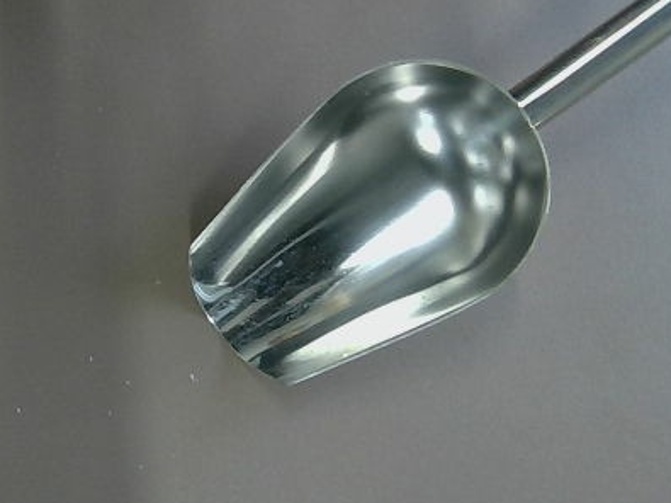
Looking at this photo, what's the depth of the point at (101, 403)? In camera coordinates, the point at (101, 403) has a depth of 12.8 in.
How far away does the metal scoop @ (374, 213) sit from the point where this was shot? The distance between the lens and the metal scoop @ (374, 213) is 12.4 in.
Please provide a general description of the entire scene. A shiny metal scoop rests on a plain grey surface, with its handle extending toward the upper right and out of view. Bright reflections appear on its curved interior. A few tiny pale specks are scattered on the surface at the lower left.
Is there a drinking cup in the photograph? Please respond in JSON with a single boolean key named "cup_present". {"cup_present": false}
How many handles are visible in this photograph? There is one handle visible.
